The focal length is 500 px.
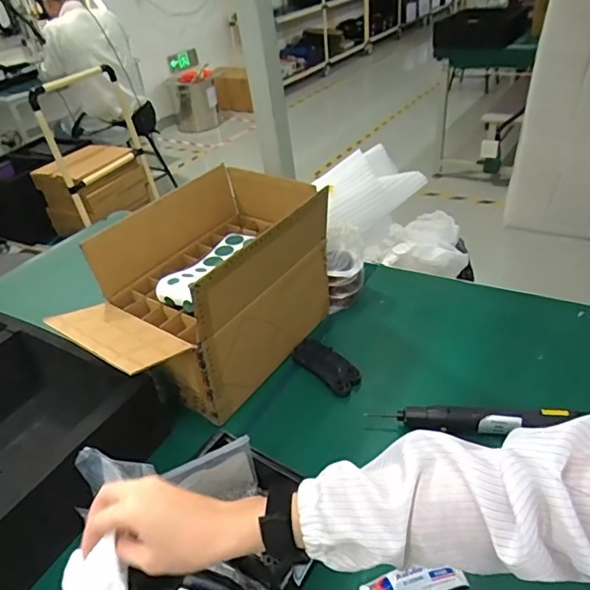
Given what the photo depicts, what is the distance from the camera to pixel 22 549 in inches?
22.02

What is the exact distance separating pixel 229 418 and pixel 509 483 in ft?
1.493

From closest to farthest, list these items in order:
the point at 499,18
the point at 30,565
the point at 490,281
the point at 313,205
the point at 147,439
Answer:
the point at 30,565
the point at 147,439
the point at 313,205
the point at 499,18
the point at 490,281

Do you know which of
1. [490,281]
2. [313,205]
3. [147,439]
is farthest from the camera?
[490,281]

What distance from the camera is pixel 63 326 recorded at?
63.3cm

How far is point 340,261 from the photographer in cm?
93.3

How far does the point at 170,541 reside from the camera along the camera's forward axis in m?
0.394

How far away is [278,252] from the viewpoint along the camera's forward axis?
73.3 centimetres

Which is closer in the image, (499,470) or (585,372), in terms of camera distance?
(499,470)

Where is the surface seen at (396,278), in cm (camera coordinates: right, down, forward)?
(19.6, -3.2, 95.6)

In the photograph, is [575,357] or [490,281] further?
[490,281]

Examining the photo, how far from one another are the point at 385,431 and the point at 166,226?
0.452 meters

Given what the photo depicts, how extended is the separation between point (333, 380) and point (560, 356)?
1.141ft

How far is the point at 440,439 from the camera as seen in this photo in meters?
0.382

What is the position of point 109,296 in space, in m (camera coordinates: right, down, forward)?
(-0.275, 0.003, 0.733)

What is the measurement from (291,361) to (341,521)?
44.6 cm

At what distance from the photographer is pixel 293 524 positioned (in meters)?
0.389

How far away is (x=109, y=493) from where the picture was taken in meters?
0.439

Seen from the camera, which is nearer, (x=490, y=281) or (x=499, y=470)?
(x=499, y=470)

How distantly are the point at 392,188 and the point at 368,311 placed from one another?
37.8cm

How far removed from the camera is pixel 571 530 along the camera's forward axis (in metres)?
0.309

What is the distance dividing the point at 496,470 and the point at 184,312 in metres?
0.460

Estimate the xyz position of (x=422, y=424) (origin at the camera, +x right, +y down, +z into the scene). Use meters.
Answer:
(0.169, 0.172, 0.661)
